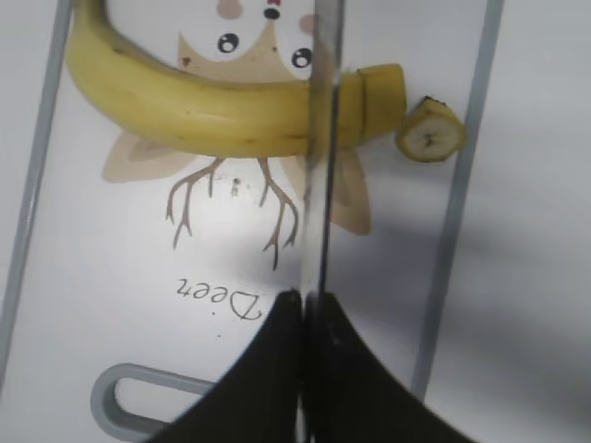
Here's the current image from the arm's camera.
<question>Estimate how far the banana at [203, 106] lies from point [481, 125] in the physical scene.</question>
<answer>Best guess: 13.8 centimeters.</answer>
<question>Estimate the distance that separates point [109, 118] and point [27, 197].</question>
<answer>My estimate is 6.6 centimeters.</answer>
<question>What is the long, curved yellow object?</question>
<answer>A banana</answer>
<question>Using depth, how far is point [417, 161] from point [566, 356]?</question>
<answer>~12.5 centimeters</answer>
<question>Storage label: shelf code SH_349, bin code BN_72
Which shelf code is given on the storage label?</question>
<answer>The shelf code is SH_349.</answer>
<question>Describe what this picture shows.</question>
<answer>A dark gripper holds a long, thin blade over a banana with its end cut off, on a white cutting board with a grey rim and a printed deer.</answer>
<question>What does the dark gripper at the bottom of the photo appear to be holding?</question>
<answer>A long, thin blade, like a knife</answer>
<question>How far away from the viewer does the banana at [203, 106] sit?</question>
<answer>19.7 centimeters, roughly.</answer>
